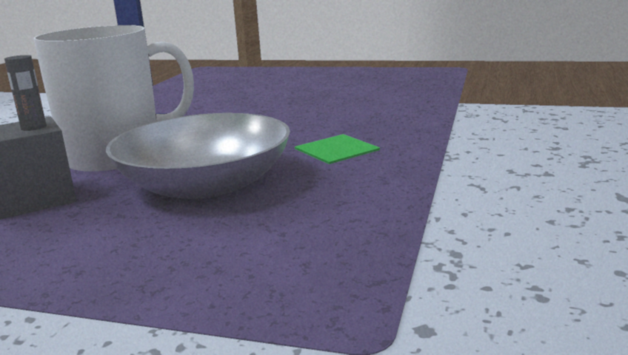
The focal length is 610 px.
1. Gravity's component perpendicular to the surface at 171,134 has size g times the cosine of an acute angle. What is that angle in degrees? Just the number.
60
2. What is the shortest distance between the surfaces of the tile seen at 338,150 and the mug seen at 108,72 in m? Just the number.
0.12
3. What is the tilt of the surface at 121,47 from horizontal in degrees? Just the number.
90
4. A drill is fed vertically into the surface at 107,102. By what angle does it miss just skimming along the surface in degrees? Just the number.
2
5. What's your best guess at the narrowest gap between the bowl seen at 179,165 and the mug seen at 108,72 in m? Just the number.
0.02
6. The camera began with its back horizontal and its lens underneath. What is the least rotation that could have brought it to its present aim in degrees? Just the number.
69
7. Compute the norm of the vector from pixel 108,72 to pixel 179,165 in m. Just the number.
0.10
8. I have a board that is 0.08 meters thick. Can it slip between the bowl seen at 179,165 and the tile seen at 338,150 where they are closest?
no
